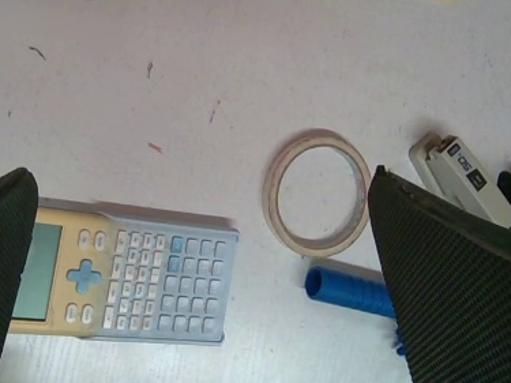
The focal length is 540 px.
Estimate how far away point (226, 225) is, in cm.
38.9
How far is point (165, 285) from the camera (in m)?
0.36
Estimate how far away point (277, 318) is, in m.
0.40
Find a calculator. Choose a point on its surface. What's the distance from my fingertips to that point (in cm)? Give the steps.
Where the fingertips would meet: pixel (201, 181), depth: about 14.9 cm
Calculator: pixel (145, 277), depth: about 35.2 cm
Ahead = object depth - fingertip depth = 35.2 - 14.9 = 20.3 cm
Right of the fingertips: about -3.9 cm
Down from the fingertips: about 8.8 cm
Straight-line distance = sqrt(ahead^2 + right^2 + down^2) = sqrt(20.3^2 + (-3.9)^2 + 8.8^2) = 22.5 cm
